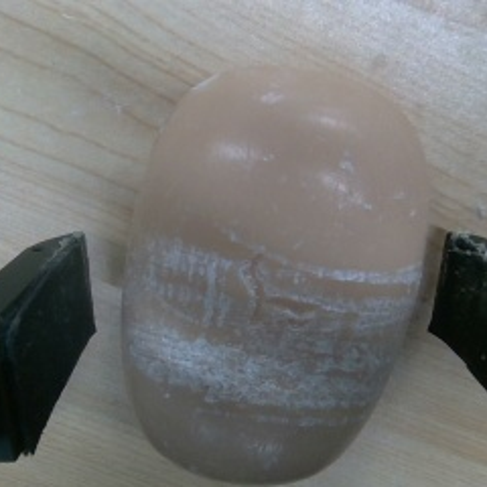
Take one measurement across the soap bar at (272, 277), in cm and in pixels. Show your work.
Physical size ≈ 5.3 cm
Opposite edges: (128, 253), (416, 301)
Size in pixels = √((416 - 128)² + (301 - 253)²) = 292 px
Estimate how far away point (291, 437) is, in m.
0.080
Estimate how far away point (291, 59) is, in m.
0.091
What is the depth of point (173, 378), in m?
0.079
